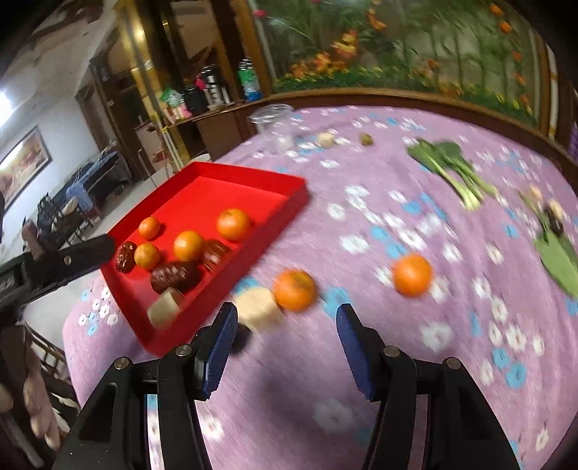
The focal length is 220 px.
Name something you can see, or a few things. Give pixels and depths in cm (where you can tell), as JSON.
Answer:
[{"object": "beige chunk", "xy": [258, 308], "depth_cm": 15.5}, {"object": "red tray", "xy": [289, 184]}]

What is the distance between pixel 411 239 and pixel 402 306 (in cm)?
7.6

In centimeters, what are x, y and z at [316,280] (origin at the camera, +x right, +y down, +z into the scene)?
(2.7, 2.6, 18.9)

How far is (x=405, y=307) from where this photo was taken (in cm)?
15.1

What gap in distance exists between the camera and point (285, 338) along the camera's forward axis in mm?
158

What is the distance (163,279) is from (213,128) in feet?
5.181

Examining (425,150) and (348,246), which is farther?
(425,150)

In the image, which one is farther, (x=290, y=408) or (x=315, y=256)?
(x=315, y=256)

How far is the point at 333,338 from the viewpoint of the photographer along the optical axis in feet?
0.492

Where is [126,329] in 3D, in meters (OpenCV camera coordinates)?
(-0.176, 0.088, 0.187)

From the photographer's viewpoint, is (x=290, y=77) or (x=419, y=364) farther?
(x=290, y=77)

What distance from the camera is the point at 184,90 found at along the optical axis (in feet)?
4.972

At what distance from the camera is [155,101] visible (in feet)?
4.823

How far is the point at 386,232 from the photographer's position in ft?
0.676

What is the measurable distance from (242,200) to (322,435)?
0.275 metres

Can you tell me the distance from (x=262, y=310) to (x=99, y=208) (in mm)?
3957

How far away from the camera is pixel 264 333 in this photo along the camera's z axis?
0.539ft

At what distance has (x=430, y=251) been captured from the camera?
0.585ft
